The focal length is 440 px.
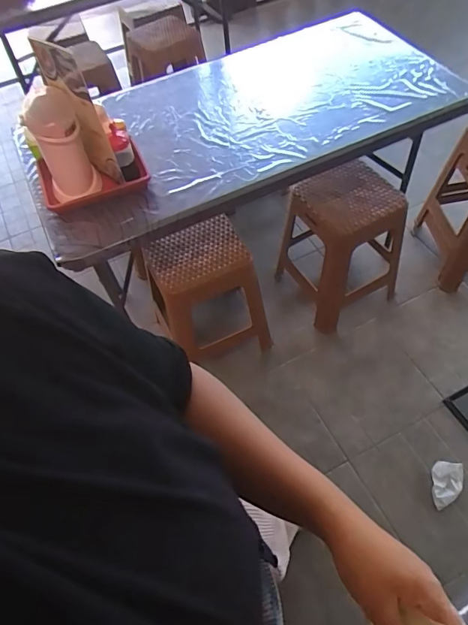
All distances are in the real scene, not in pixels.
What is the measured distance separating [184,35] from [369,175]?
128.3 centimetres

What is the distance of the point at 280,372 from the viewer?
1.65 metres

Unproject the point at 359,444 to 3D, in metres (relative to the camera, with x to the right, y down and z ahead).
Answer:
(0.404, 0.424, 1.427)

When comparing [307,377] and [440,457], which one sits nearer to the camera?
[440,457]

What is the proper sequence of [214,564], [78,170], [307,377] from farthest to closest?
1. [307,377]
2. [78,170]
3. [214,564]

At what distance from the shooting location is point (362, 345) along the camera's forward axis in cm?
165.9

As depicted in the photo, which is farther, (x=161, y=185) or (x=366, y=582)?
(x=161, y=185)

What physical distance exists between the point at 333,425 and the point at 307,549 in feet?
1.24

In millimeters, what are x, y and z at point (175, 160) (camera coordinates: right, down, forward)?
(-154, -403, 1175)

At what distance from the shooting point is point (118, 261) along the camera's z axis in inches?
41.84

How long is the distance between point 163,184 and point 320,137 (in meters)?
0.43

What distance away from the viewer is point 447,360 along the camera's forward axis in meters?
1.58

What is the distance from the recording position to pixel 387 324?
1.70 meters

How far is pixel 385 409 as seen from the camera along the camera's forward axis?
1.49 metres

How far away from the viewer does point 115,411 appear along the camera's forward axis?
263 millimetres

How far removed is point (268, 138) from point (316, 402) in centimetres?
86.8

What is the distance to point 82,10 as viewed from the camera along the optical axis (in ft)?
6.12

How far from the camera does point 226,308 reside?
1.82m

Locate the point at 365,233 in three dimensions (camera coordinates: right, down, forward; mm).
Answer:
(412, -248, 1389)

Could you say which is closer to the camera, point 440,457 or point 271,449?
point 271,449

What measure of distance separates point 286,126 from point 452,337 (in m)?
0.98

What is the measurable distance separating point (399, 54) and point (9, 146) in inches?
80.59

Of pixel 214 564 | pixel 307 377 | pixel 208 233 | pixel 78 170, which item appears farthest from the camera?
pixel 307 377
